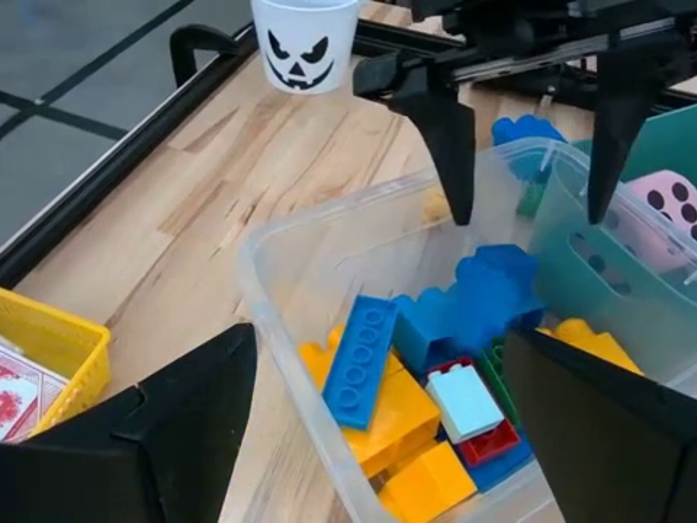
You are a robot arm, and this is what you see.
[request] How do I reposition the tool tip sideways and up or down so it's aimed at the blue brick at (356,375)?
[reply] left 3 mm / down 112 mm
[request] how much to nudge the hand left or right for the yellow brick at (433,484)
[reply] right 41 mm
[request] in the cam frame, jaws up or down toward the yellow brick at (433,484)
[reply] down
[request] By how much should the gripper move forward to bring its tips level with the blue brick at (356,375)?
[reply] approximately 161 mm
